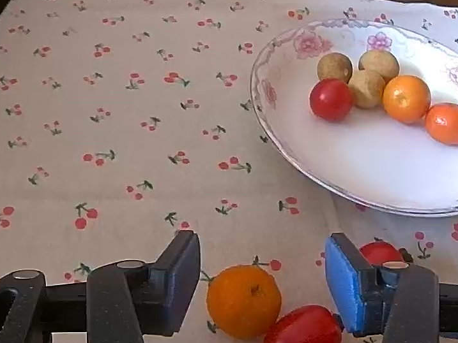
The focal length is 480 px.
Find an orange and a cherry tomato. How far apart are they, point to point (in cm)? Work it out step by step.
Orange: pixel (243, 299), depth ~ 20.0 cm
Cherry tomato: pixel (329, 97), depth ~ 30.4 cm
Gap in the image plane ~ 10.8 cm
Depth gap = 30.4 - 20.0 = 10.4 cm
Straight-line distance = sqrt(gap in the image plane**2 + depth gap**2) = sqrt(10.8**2 + 10.4**2) = 15.0 cm
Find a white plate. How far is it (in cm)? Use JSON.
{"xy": [375, 160], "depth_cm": 29.8}
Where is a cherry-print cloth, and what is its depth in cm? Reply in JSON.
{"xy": [98, 126], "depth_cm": 29.1}
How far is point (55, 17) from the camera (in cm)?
37.1
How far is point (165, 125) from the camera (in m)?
0.301
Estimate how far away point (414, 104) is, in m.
0.307
